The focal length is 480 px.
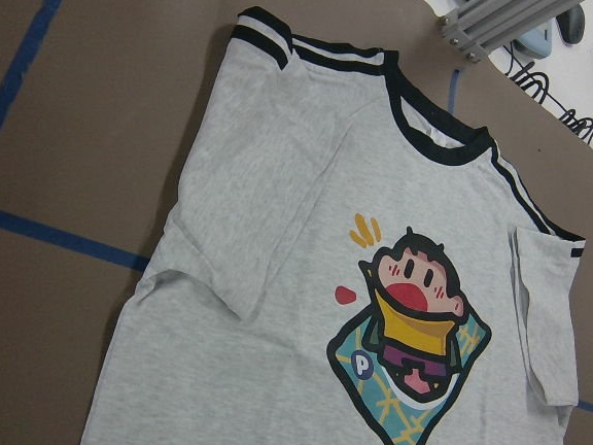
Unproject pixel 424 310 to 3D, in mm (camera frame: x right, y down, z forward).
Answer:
(125, 86, 465)

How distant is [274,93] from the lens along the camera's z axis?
404 mm

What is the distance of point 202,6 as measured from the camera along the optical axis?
39.7 cm

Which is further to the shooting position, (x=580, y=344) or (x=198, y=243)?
(x=580, y=344)

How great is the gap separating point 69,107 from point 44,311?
13.3 centimetres

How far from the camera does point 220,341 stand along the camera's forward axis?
0.339 m

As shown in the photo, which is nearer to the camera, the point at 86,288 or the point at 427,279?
the point at 86,288

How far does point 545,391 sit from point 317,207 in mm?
340

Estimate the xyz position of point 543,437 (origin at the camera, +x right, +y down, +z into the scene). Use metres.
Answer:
(0.275, 0.240, 0.528)

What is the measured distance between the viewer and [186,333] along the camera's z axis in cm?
32.6

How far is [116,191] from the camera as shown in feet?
1.060

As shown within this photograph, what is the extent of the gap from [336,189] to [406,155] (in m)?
0.109

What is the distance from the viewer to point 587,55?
110.7 centimetres

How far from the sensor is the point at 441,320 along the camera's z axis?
0.475 m

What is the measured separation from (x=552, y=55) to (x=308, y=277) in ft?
2.918

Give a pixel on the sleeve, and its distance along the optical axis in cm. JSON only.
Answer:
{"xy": [225, 238], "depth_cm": 35.2}

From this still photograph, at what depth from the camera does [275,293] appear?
0.373 metres

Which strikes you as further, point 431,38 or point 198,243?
point 431,38
